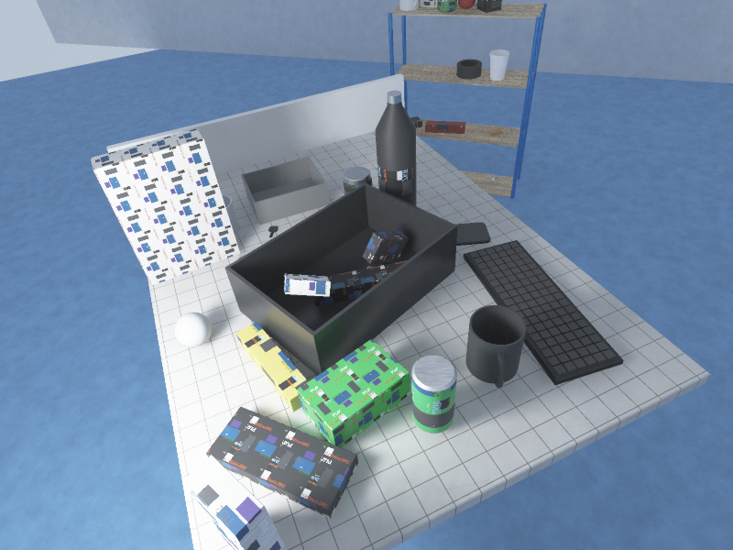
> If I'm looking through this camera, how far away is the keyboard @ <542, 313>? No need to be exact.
Approx. 0.9 m.
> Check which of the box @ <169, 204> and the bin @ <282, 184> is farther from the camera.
The bin.
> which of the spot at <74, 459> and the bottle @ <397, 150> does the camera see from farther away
The spot at <74, 459>.
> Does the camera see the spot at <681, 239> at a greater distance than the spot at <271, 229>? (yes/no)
Yes.
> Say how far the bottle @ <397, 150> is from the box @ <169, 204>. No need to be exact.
Approx. 0.5 m.
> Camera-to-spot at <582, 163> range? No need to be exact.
Approx. 2.6 m.
